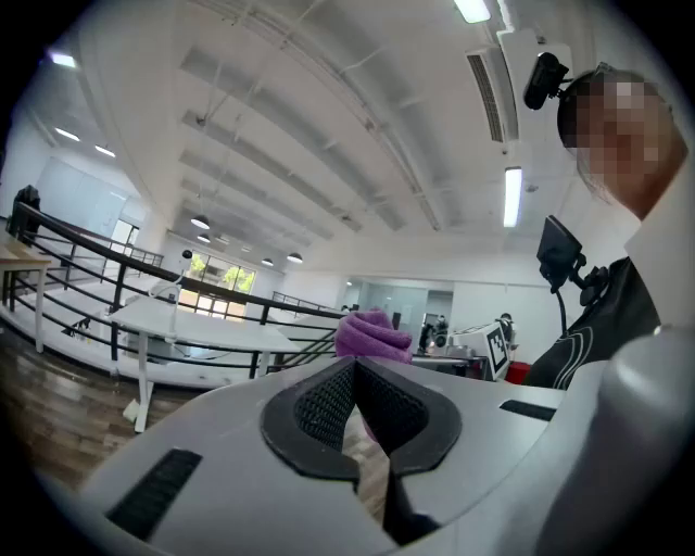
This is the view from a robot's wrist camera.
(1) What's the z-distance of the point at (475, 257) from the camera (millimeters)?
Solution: Approx. 3176 millimeters
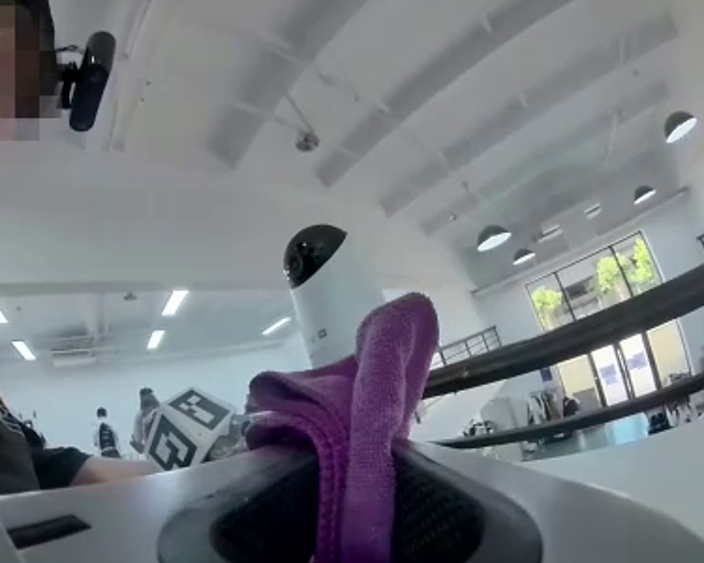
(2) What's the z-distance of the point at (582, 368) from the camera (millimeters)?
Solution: Approx. 6176 millimeters
